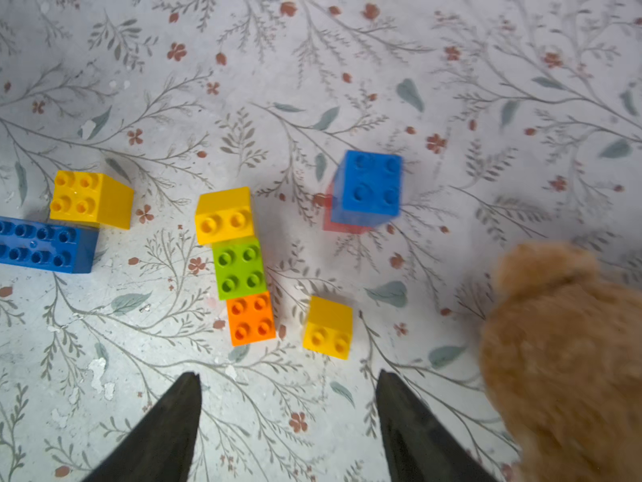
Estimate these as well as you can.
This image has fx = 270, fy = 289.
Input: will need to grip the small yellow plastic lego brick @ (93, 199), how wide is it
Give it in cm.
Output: Probably around 3.3 cm.
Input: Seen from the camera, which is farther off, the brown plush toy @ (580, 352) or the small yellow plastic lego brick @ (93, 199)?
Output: The small yellow plastic lego brick, by depth.
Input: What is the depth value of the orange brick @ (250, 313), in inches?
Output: It's about 7.6 in away.
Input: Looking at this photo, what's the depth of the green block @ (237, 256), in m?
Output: Around 0.179 m.
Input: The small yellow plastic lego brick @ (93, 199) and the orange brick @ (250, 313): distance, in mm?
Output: It's about 130 mm.
